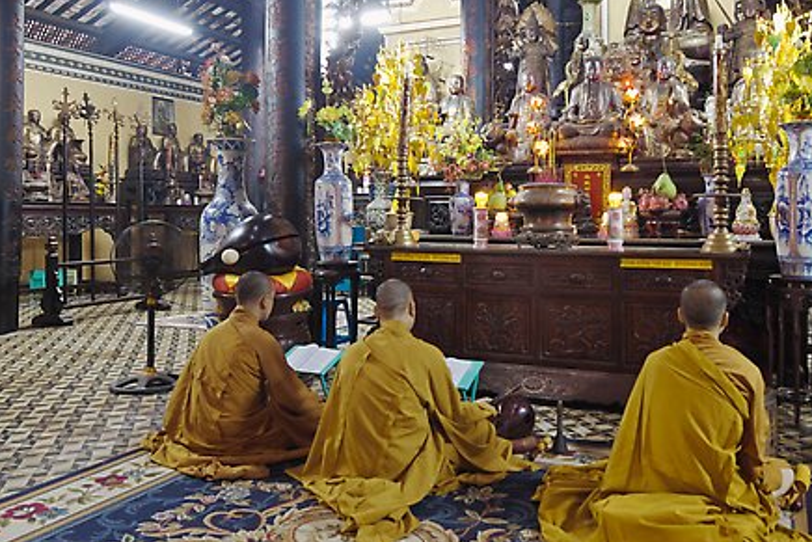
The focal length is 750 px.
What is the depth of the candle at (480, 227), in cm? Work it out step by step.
Edge pixels: (481, 207), (481, 248)
True size ≈ 27.9 cm
Size in the image = 248 - 207 = 41 px
Depth = focal length * true size / size in the image = 750 * 27.9 / 41 = 510.4 cm
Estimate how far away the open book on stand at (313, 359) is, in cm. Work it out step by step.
Edge pixels: (285, 356), (338, 361)
True size ≈ 33.7 cm
Size in the image = sqrt((338 - 285)^2 + (361 - 356)^2) = 53 px
Depth = focal length * true size / size in the image = 750 * 33.7 / 53 = 476.9 cm
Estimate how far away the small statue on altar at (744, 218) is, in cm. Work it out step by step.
Edge pixels: (747, 187), (747, 242)
True size ≈ 37.3 cm
Size in the image = 242 - 187 = 55 px
Depth = focal length * true size / size in the image = 750 * 37.3 / 55 = 508.6 cm
